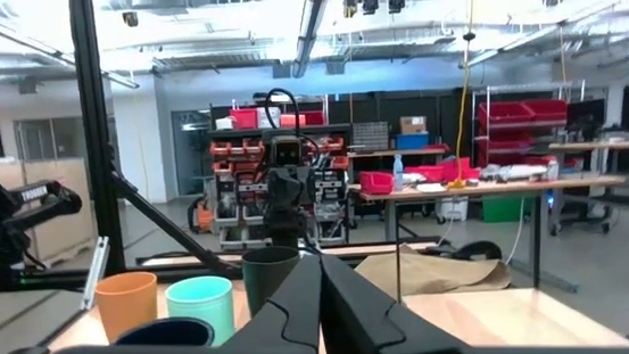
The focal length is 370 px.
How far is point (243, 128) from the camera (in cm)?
236.3
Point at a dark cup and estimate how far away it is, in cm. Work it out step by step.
Location: (174, 330)
Edges: (127, 331), (213, 331)
Size in pixels = 213 - 127 = 86 px
Physical size ~ 9.1 cm
Distance = focal length * physical size / size in pixels = 370 * 9.1 / 86 = 39.2 cm
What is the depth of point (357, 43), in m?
4.83
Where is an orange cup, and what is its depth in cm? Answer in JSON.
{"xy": [132, 314], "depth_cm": 45.9}
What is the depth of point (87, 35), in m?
0.69
